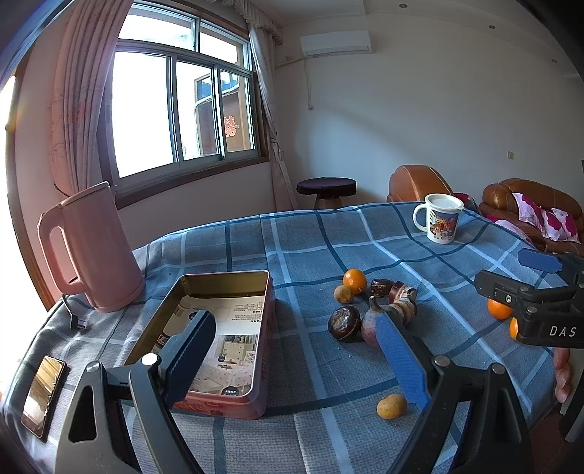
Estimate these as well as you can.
**Does pixel column 136, row 115 appear closer to the camera than pixel column 456, row 120 in this picture? Return a boolean.**
True

**What's nearer the camera in this picture, pixel column 192, row 155 or pixel column 272, row 380?**
Pixel column 272, row 380

**Depth of pixel column 367, row 189 minus depth of pixel column 215, row 304? (Unit: metres)**
2.17 m

